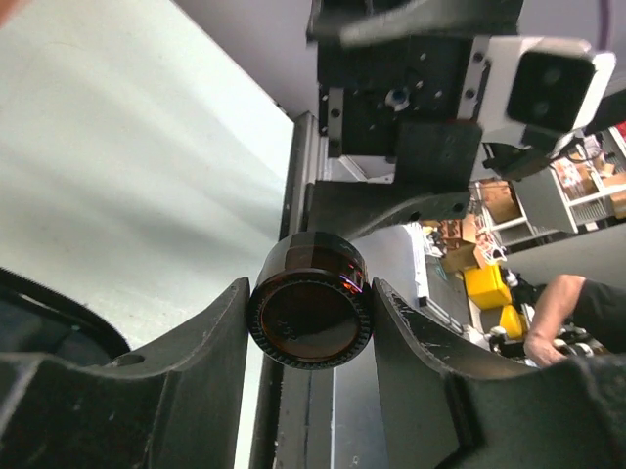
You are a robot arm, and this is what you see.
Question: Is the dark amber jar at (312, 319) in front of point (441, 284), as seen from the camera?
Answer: Yes.

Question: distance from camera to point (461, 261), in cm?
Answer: 377.4 centimeters.

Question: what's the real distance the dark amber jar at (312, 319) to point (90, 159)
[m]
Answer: 0.409 meters.

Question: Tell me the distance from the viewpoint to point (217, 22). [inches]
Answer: 27.9 inches.

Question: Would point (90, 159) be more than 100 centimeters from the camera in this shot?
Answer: No.

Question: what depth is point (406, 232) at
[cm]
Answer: 115.3 centimeters.

